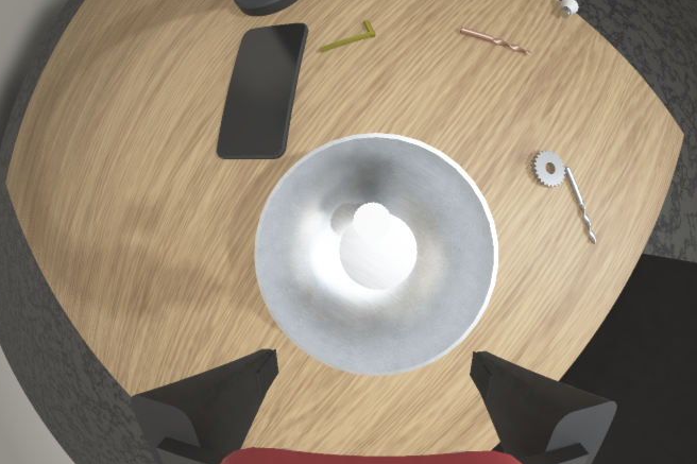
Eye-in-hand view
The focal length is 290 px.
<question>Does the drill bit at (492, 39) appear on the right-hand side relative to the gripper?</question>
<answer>yes</answer>
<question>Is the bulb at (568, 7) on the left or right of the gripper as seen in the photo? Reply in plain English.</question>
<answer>To line up with the bulb at (568, 7), the gripper must shift right.</answer>
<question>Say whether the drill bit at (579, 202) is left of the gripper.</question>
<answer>no</answer>
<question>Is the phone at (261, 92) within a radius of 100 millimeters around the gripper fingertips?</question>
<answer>no</answer>
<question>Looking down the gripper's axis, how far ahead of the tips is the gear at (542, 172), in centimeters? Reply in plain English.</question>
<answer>Looking down the gripper's axis, the fingertips are behind the gear at (542, 172) by 12.9 centimeters.</answer>
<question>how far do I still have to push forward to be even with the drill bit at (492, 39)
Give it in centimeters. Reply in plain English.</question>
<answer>The drill bit at (492, 39) lies ahead of the gripper tips, along the gripper axis, by 13.5 centimeters.</answer>
